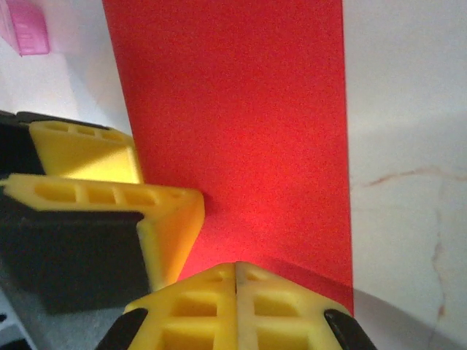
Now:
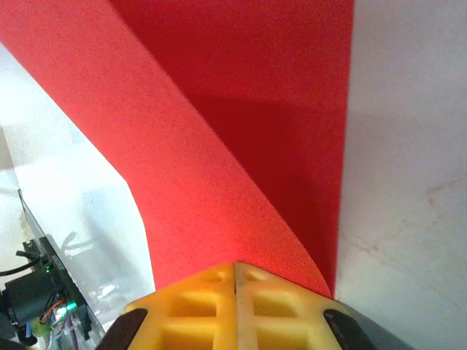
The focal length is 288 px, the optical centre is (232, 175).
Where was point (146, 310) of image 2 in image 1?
on the gripper
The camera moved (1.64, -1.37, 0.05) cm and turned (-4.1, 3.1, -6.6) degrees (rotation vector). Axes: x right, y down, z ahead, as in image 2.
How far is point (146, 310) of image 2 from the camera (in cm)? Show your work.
Match in image 1: it moves with the camera, so can't triangulate
Depth by eye ≈ 6.3 cm
